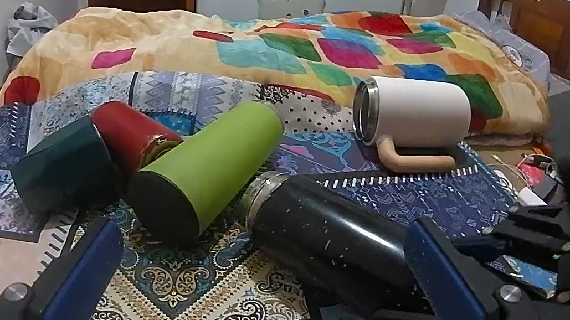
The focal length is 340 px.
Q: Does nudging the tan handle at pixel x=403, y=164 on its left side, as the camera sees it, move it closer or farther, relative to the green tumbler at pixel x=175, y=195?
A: farther
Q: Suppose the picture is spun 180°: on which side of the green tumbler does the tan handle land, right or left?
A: left
